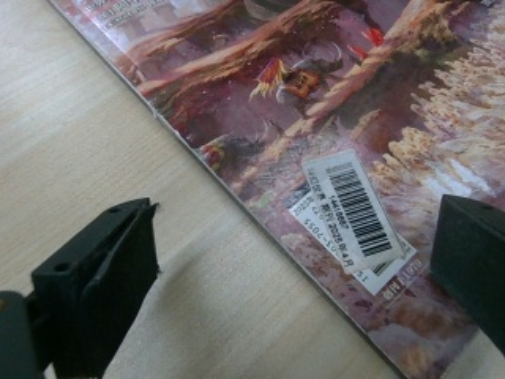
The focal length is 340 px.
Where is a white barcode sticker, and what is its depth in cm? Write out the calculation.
Location: (354, 217)
Edge pixels: (326, 156), (375, 264)
Size in the image = sqrt((375 - 326)**2 + (264 - 156)**2) = 119 px
Real size ~ 3.9 cm
Distance = focal length * real size / size in the image = 340 * 3.9 / 119 = 11.1 cm
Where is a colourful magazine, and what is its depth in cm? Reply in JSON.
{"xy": [444, 90], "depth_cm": 12.8}
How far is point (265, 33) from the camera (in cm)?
14.7
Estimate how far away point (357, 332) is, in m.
0.098
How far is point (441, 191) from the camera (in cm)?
10.9
